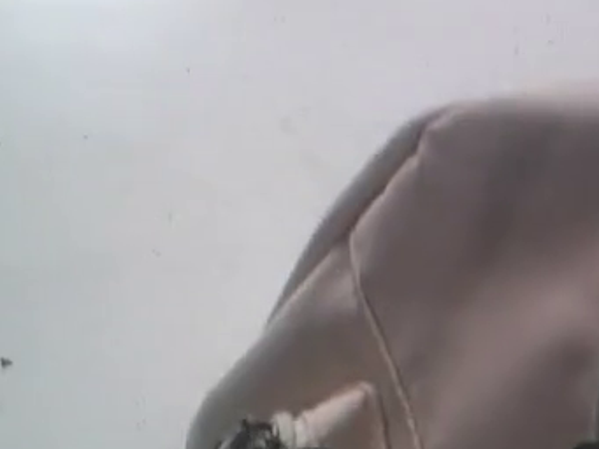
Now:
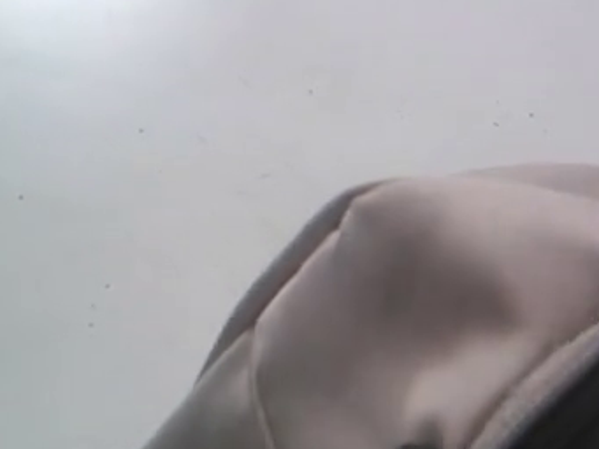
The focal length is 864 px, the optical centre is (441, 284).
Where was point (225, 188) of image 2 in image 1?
[266, 122]
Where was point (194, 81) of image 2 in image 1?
[228, 21]
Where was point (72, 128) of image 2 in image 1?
[122, 71]
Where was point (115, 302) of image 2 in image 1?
[176, 230]
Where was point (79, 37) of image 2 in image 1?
out of view
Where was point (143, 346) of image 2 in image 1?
[205, 269]
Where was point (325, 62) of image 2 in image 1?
out of view
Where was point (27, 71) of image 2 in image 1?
[74, 18]
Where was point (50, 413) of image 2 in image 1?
[130, 330]
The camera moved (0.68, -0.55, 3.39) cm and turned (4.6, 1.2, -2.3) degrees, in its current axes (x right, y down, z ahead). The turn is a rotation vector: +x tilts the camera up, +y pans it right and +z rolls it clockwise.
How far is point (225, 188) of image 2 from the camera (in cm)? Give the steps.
Same point in image 1: (266, 122)
Lens distortion: small
Without the rotation = (266, 122) rotated by (-4.6, -1.2, 2.3) degrees = (255, 185)
Shift in x = 255 - 225 = 30 px
Pixels from centre = 255 - 441 = -186 px
Depth = (focal length × move right - pixels from centre × move ahead) / shift = (864 × 0.68 - (-186) × 3.39) / 30 = (587.52 - (-630.54)) / 30 = 1218.06 / 30 = 40.6 cm
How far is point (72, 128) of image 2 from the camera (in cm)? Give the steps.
Same point in image 1: (122, 71)
Lens distortion: small
Without the rotation = (122, 71) rotated by (-4.6, -1.2, 2.3) degrees = (114, 129)
Shift in x = 114 - 72 = 42 px
Pixels from centre = 114 - 441 = -327 px
Depth = (focal length × move right - pixels from centre × move ahead) / shift = (864 × 0.68 - (-327) × 3.39) / 42 = (587.52 - (-1108.53)) / 42 = 1696.05 / 42 = 40.4 cm
